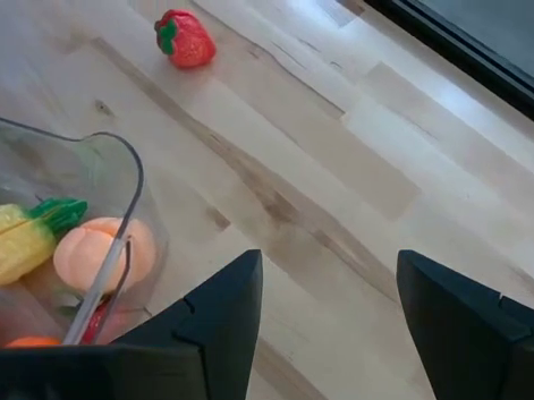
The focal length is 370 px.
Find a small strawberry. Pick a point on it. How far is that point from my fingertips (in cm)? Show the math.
Where the fingertips would meet: at (341, 265), depth: about 10.9 cm
Small strawberry: at (186, 44), depth: about 31.2 cm
Forward = object depth - fingertip depth = 31.2 - 10.9 = 20.3 cm
Right of the fingertips: about -11.1 cm
Down from the fingertips: about -15.3 cm
Distance = sqrt(forward^2 + right^2 + down^2) = sqrt(20.3^2 + (-11.1)^2 + (-15.3)^2) = 27.7 cm
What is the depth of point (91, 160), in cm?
29.6
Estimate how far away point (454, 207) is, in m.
0.313
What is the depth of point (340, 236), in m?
0.293
